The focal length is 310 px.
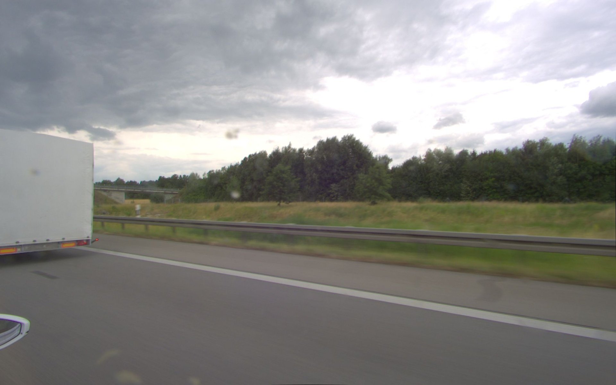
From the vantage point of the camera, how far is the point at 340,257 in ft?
26.9

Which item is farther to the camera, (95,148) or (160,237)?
(160,237)

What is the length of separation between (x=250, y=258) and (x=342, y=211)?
32.0 m

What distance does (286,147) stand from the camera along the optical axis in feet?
262

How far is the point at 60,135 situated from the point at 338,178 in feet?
213

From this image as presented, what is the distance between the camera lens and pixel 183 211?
62.1 m

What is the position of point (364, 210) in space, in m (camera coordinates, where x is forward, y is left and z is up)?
(40.43, -7.18, -1.52)

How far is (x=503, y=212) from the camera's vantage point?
37297mm

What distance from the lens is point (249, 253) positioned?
29.1ft

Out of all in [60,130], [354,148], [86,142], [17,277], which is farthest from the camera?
[354,148]

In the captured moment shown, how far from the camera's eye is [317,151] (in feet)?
240

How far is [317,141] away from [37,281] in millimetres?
73599

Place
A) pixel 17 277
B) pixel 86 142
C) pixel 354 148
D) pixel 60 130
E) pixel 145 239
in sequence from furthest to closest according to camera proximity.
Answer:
pixel 354 148 > pixel 145 239 > pixel 86 142 > pixel 60 130 > pixel 17 277

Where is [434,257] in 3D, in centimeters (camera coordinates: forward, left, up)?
(867, -348, -157)

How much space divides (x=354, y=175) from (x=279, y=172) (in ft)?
90.9

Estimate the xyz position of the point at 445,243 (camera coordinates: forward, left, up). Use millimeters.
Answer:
(7117, -3097, -980)

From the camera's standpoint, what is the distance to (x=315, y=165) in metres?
73.9

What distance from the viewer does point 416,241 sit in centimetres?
745

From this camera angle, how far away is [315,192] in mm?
74270

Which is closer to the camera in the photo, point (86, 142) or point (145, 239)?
point (86, 142)

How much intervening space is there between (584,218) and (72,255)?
40.2 m

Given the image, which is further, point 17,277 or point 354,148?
point 354,148

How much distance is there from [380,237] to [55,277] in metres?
7.04
